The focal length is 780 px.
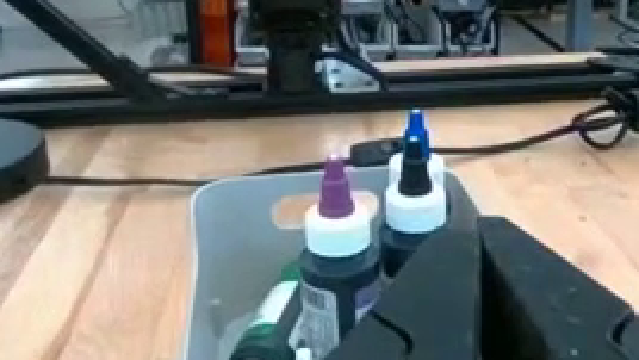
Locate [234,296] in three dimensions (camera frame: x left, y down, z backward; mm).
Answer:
(44, 62, -431)

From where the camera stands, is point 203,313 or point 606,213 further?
point 606,213

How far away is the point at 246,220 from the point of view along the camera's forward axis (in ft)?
1.376

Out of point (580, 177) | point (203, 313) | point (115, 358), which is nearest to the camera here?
point (203, 313)

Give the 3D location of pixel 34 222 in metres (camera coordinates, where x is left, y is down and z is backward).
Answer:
(0.196, 0.028, -0.569)

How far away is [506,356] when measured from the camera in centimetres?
8.6

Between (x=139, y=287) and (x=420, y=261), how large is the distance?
0.411 m

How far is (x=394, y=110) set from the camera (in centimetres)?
75.4

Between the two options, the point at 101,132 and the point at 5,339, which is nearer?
the point at 5,339

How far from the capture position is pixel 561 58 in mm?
856

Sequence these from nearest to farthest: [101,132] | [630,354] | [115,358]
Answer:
[630,354] → [115,358] → [101,132]

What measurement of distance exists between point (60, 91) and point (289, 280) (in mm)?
468

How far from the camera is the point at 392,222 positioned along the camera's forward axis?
0.345 meters

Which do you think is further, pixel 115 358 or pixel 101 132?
pixel 101 132

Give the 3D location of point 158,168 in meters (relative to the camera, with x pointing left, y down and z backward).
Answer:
(0.128, -0.011, -0.649)

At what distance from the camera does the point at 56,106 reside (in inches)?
29.78

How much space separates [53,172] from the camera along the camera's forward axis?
2.129ft

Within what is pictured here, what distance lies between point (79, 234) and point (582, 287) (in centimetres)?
50.5

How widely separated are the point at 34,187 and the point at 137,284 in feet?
0.618

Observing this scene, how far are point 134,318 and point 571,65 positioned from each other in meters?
0.551

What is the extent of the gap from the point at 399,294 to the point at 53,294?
434 mm

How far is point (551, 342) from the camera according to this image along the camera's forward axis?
7.0 cm

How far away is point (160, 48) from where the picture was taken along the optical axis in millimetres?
2742
